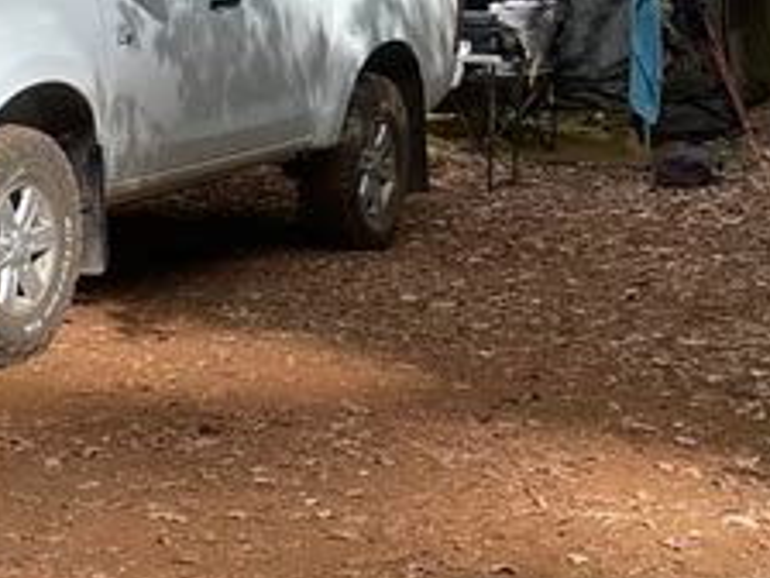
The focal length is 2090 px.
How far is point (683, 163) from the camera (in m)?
10.91
